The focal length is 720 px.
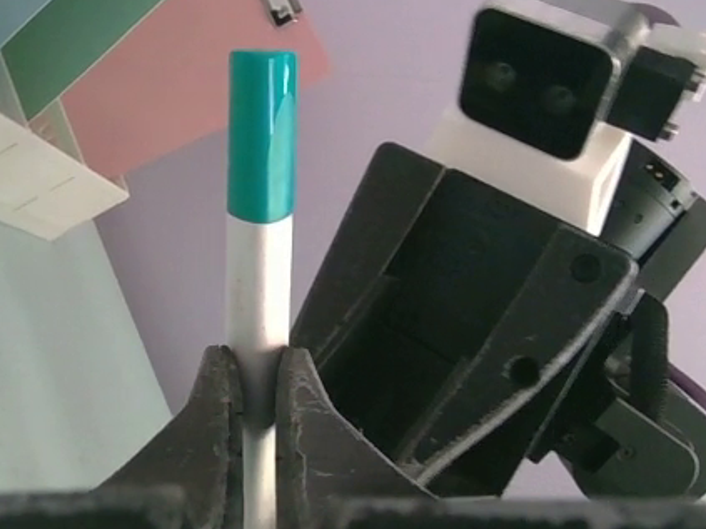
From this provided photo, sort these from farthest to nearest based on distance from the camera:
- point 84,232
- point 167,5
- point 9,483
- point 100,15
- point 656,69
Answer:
point 84,232
point 167,5
point 100,15
point 9,483
point 656,69

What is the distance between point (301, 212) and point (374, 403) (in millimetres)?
600

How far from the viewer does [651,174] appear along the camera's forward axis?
0.267 m

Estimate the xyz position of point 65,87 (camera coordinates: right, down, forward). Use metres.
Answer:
(-0.209, -0.129, 0.503)

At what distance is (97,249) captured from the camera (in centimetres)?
74.7

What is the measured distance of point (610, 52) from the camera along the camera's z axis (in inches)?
7.42

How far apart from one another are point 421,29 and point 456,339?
671 mm

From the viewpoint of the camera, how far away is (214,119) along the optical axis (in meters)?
0.645

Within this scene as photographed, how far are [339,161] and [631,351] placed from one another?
0.552m

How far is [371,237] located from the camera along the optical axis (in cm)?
20.3

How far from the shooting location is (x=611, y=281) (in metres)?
0.190

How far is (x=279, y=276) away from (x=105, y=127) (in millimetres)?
550

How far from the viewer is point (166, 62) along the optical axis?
64.4cm

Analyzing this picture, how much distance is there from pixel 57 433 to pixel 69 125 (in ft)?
0.810

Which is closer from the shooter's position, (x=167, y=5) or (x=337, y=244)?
(x=337, y=244)

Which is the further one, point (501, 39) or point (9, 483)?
point (9, 483)

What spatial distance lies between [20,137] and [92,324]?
22.5cm

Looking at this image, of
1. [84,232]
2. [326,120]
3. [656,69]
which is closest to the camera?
[656,69]

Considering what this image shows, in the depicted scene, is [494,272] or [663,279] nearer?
[494,272]

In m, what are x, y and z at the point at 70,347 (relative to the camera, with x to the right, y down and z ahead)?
(-0.241, 0.071, 0.588)

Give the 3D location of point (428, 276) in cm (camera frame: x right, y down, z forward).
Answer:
(2.1, 0.3, 21.1)

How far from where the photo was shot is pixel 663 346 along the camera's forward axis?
286 millimetres

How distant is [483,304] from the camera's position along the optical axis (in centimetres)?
20.7
